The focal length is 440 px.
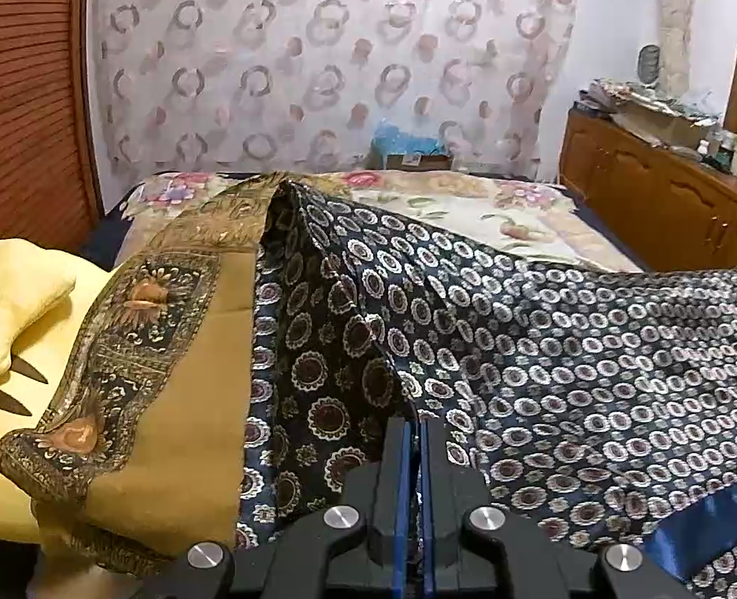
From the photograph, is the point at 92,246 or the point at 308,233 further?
the point at 92,246

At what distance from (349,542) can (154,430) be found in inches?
5.06

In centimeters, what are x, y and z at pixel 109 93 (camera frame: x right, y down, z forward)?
(-119.7, -93.9, 158.3)

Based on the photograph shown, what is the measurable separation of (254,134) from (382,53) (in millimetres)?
671

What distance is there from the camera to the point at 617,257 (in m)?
1.077

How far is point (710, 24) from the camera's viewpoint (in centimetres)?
127.5

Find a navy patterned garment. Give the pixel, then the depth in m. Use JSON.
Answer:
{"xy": [570, 360], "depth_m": 0.286}

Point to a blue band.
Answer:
[731, 510]

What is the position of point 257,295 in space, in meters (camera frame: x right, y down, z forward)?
(-0.061, -0.003, 0.238)

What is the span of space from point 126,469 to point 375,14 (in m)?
1.991

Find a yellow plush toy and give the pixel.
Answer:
[0,388]

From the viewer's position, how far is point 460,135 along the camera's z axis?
6.506ft

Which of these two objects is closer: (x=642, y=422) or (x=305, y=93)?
(x=642, y=422)

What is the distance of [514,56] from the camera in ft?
5.819

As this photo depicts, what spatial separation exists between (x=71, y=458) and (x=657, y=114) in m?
1.977

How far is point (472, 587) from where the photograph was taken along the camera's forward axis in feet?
0.202

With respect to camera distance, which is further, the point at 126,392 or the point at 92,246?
the point at 92,246

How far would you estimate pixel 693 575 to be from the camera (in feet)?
0.464

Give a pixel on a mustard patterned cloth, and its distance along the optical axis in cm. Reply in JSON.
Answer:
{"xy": [169, 388], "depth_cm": 18.9}

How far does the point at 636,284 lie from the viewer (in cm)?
36.5

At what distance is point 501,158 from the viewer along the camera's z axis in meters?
2.063
